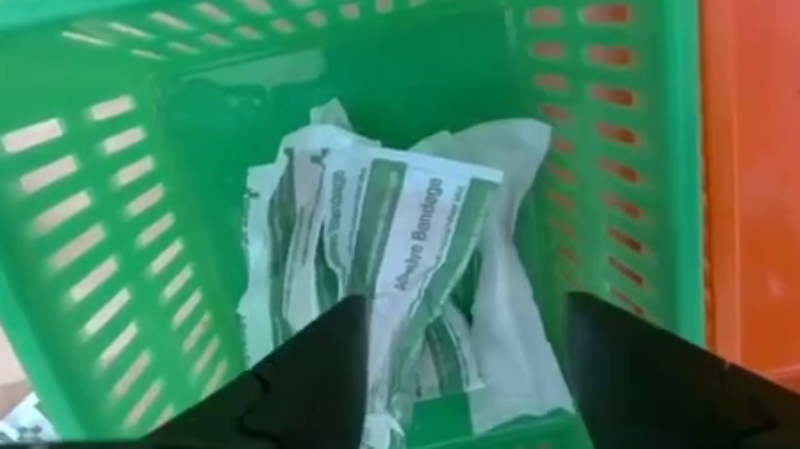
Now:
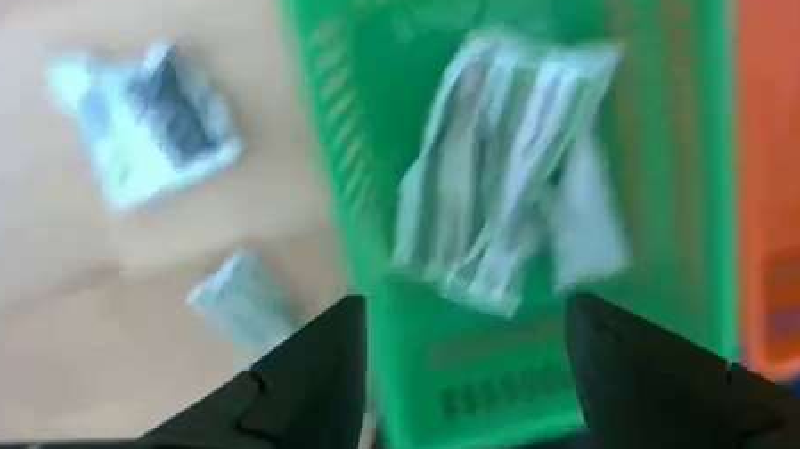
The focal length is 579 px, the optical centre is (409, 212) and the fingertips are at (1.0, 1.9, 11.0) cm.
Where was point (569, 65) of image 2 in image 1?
[459, 161]
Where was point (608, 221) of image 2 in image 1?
[542, 353]
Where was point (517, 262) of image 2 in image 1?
[405, 417]
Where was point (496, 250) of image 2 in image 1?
[371, 408]
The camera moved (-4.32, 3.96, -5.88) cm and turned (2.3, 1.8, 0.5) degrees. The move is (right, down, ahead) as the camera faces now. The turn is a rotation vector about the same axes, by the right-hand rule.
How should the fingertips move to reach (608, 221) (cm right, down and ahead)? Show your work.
Same point in image 1: (542, 353)
Lens distortion: small
Corrected for the turn = (542, 353) rotated by (-2.3, -1.8, -0.5) degrees = (526, 376)
Disparity in y = 376 - 221 = 155 px
Pixels from centre = 376 - 212 = 164 px
Depth = (focal length * move down - pixels from centre * move ahead) / disparity = (579 * 3.96 - 164 * (-5.88)) / 155 = (2292.84 - (-964.32)) / 155 = 3257.16 / 155 = 21.0 cm
Right of the camera = (x - centre x) * depth / focal length = (608 - 409) * 21.0 / 579 = 7.2 cm
Down from the camera = (y - centre y) * depth / focal length = (221 - 212) * 21.0 / 579 = 0.3 cm
From the fingertips = (right, down, depth) - fingertips = (7.2, 0.3, 21.0) - (1.0, 1.9, 11.0) = (6.2, -1.6, 10.0) cm
Between the fingers? no
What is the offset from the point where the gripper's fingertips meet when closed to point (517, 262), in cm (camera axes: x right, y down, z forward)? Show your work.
Same point in image 1: (405, 417)
Lens distortion: small
Corrected for the turn = (405, 417) rotated by (-2.3, -1.8, -0.5) degrees = (389, 444)
Disparity in y = 444 - 262 = 182 px
Pixels from centre = 444 - 212 = 232 px
Depth = (focal length * move down - pixels from centre * move ahead) / disparity = (579 * 3.96 - 232 * (-5.88)) / 182 = (2292.84 - (-1364.16)) / 182 = 3657 / 182 = 20.1 cm
Right of the camera = (x - centre x) * depth / focal length = (517 - 409) * 20.1 / 579 = 3.7 cm
Down from the camera = (y - centre y) * depth / focal length = (262 - 212) * 20.1 / 579 = 1.7 cm
From the fingertips = (right, down, depth) - fingertips = (3.7, 1.7, 20.1) - (1.0, 1.9, 11.0) = (2.7, -0.2, 9.1) cm
Between the fingers? no
